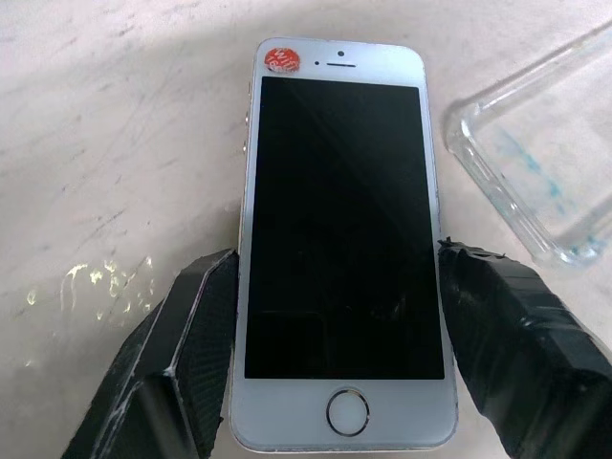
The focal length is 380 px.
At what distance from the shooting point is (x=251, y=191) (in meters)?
0.10

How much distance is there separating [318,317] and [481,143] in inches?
3.36

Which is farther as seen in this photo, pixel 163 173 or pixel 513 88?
pixel 513 88

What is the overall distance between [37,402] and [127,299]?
0.03 metres

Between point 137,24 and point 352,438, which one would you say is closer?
point 352,438

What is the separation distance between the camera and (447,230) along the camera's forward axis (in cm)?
11.8

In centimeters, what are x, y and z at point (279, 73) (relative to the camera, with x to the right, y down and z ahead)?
(-0.6, -4.7, 11.4)

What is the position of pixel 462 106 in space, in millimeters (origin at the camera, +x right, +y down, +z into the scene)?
(57, -43, 133)

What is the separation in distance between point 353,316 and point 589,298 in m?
0.08

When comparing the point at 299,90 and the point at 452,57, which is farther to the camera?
the point at 452,57

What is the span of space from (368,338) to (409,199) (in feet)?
0.13

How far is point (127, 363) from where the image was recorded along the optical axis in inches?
2.39

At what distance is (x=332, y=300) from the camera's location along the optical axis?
3.70 inches

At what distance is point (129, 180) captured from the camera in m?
0.11

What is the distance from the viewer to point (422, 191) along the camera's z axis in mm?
106

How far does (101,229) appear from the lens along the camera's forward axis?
10.2 centimetres

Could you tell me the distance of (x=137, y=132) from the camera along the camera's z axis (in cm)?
11.2

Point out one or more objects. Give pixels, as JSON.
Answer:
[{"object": "glossy black screen", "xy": [343, 240]}]
